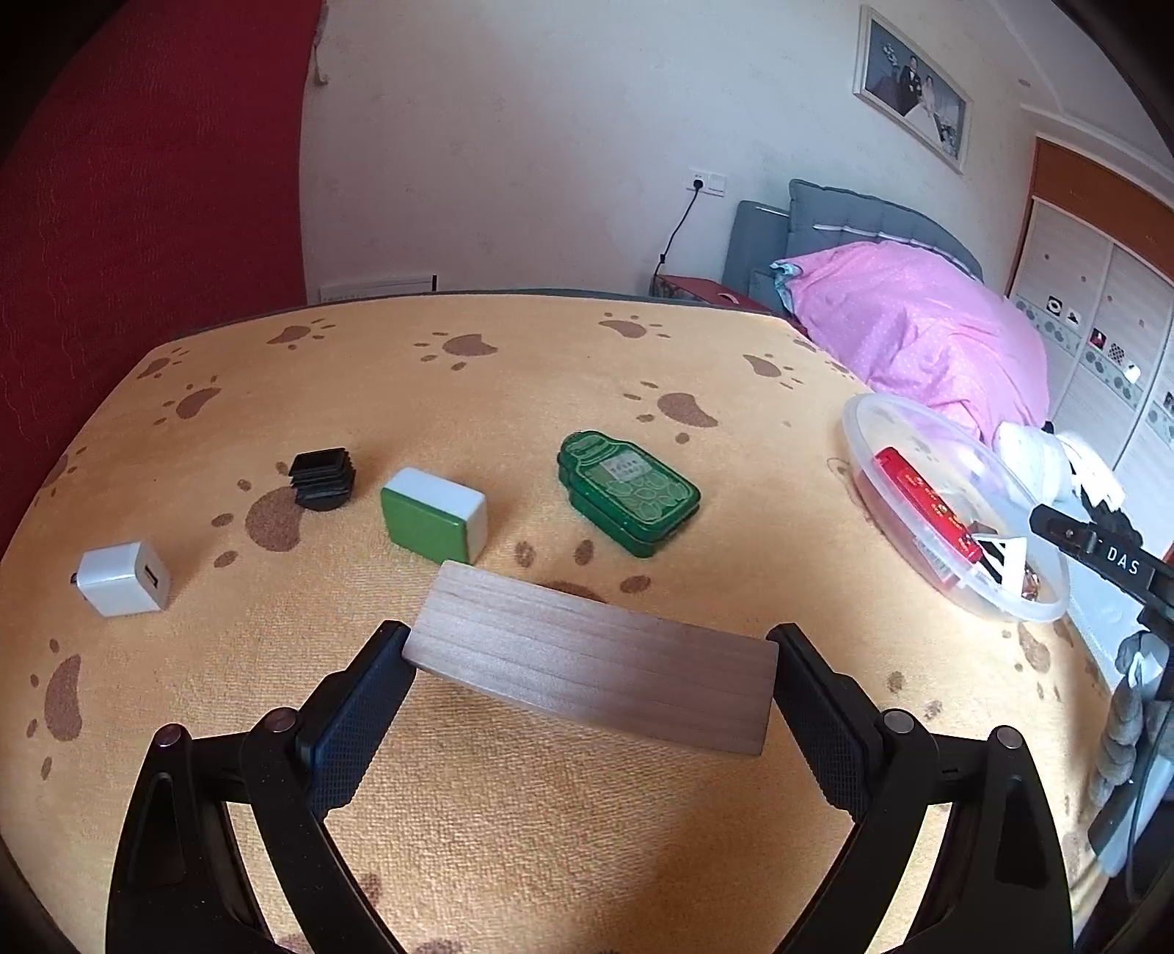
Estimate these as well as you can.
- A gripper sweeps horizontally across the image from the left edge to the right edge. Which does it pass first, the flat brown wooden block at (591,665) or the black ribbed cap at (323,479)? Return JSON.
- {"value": "the black ribbed cap"}
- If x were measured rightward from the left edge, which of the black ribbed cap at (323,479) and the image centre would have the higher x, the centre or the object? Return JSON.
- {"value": "the centre"}
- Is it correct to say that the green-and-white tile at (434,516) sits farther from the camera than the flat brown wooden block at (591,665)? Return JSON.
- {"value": "yes"}
